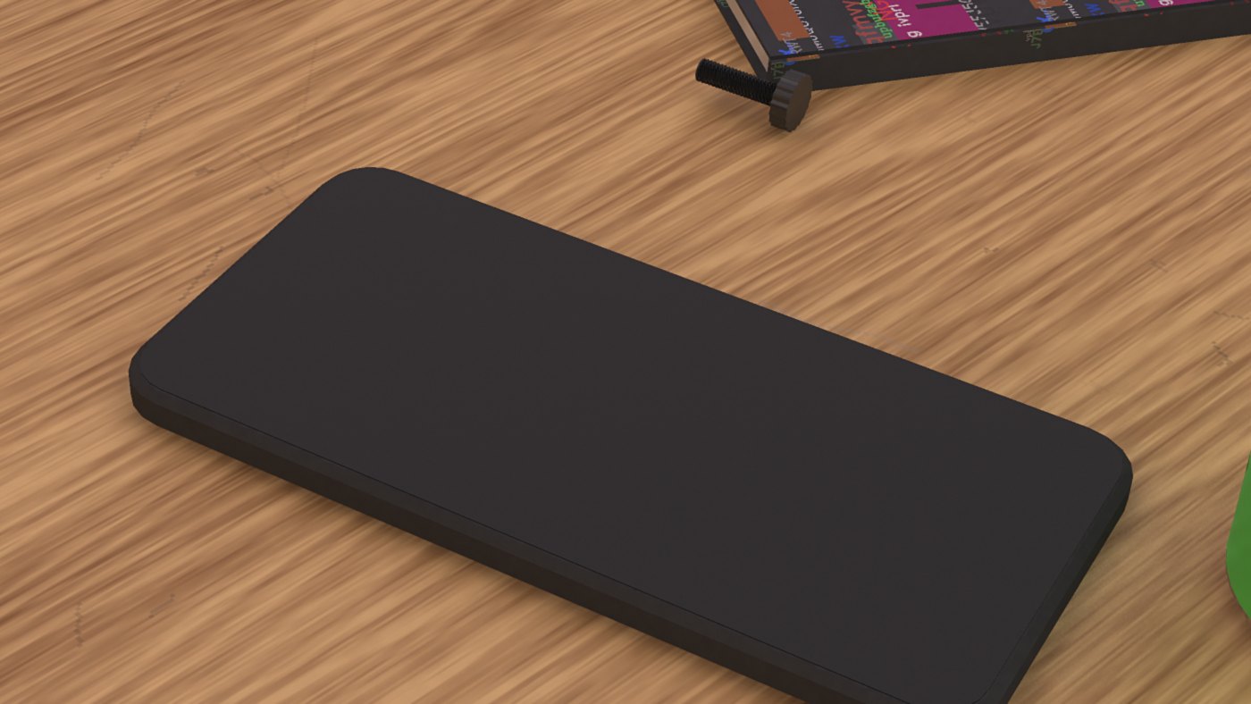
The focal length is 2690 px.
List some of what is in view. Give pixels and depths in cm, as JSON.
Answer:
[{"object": "bolt", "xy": [776, 96], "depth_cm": 52.7}]

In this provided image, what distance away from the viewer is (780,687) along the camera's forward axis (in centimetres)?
41.5

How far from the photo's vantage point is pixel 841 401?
45.9cm

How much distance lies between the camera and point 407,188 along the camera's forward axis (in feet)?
1.643

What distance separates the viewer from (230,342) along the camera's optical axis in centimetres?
46.4

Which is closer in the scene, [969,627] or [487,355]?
[969,627]

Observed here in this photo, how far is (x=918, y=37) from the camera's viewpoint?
546 millimetres

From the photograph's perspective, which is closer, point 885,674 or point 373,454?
point 885,674

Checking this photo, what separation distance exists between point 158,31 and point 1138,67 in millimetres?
203

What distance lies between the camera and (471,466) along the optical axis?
0.442 m

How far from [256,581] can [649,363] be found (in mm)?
80

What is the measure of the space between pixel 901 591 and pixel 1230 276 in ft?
0.388

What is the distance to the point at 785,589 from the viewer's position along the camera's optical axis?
1.390 ft

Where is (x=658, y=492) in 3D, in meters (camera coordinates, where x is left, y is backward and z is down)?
(-0.005, -0.439, 0.023)

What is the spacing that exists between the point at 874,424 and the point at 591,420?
4.8 centimetres

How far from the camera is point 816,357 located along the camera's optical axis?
18.42 inches

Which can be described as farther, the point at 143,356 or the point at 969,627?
the point at 143,356

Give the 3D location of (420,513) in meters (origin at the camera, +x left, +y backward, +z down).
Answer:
(0.033, -0.435, 0.026)
